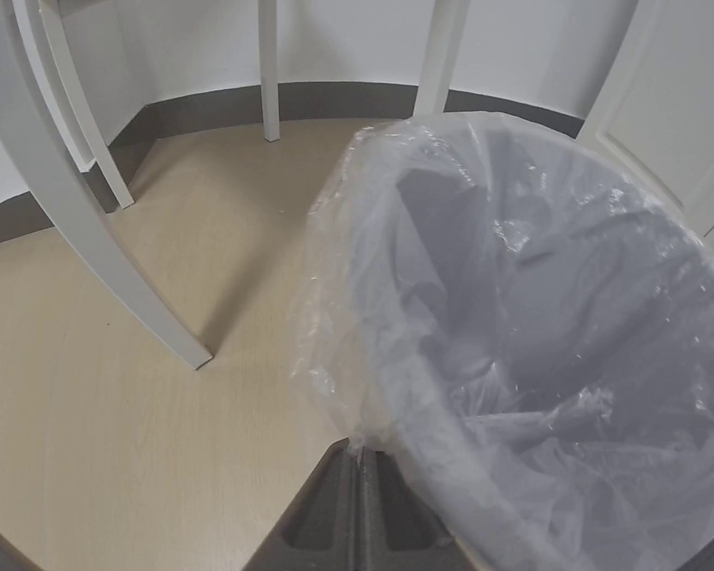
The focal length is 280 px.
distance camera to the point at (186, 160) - 0.52 meters
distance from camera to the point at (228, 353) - 0.29 meters
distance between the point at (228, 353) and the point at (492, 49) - 0.88 meters
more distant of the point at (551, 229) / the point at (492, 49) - The point at (492, 49)
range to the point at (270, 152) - 0.54 meters
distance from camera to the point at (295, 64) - 0.53 meters
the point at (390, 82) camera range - 0.61 meters
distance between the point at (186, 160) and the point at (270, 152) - 0.18 meters
